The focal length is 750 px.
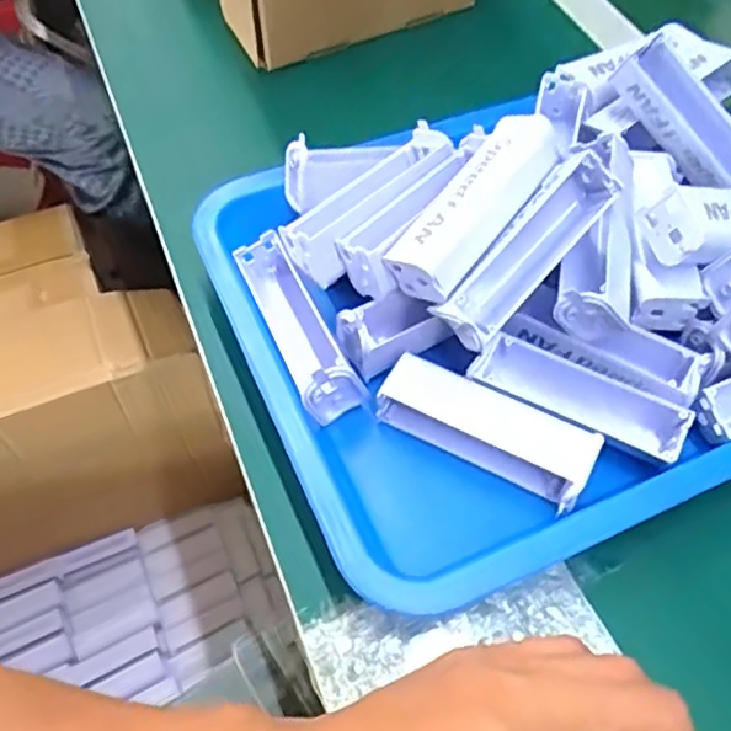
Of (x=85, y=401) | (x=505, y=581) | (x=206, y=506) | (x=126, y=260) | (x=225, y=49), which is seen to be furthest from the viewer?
(x=126, y=260)

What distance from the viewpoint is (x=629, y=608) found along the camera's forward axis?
0.327 m

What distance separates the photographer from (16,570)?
96.7 cm

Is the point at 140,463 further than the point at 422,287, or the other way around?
the point at 140,463

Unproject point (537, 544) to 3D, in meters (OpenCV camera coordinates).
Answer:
(0.070, 0.073, 0.304)

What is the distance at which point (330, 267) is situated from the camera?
0.374m

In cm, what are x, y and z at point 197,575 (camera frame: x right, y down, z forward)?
(-22.1, 27.7, 99.7)

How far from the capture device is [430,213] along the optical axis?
35.4 centimetres

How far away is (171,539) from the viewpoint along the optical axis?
1.021 meters

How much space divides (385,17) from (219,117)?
149mm

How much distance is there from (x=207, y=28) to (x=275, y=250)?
24.3cm

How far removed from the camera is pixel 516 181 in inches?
13.73

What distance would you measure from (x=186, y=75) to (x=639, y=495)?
42.3cm

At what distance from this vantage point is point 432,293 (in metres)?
0.345

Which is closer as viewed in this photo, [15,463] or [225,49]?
[225,49]

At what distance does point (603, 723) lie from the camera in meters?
0.212

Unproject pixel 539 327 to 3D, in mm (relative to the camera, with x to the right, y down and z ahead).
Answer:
(86, -19, 369)

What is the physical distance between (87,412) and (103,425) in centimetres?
3.5

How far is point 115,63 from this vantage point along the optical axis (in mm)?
557

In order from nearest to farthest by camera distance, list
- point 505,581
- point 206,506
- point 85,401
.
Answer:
point 505,581
point 85,401
point 206,506

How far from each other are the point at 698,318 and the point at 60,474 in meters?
0.736

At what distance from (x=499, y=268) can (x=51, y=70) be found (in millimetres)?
746

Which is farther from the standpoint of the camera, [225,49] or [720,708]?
[225,49]
